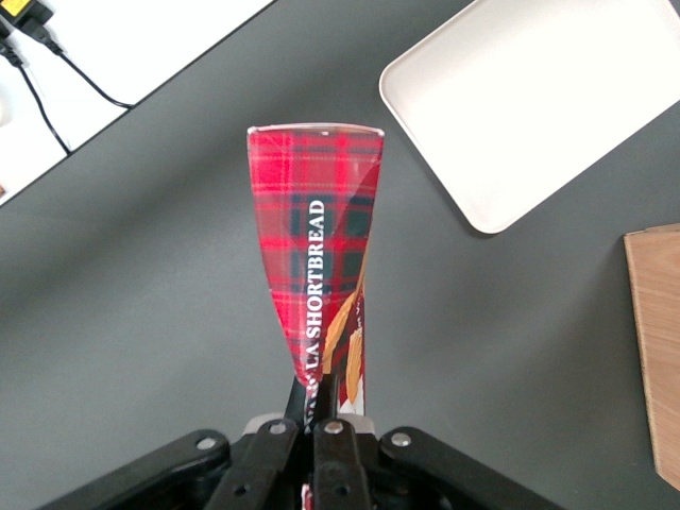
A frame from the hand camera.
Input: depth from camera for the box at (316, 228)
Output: The camera is 12.4 cm from the box at (316, 228).
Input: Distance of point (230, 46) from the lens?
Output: Looks like 53.5 cm.
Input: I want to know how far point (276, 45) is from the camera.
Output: About 53.6 cm from the camera.
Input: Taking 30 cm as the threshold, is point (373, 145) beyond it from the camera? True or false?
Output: False.
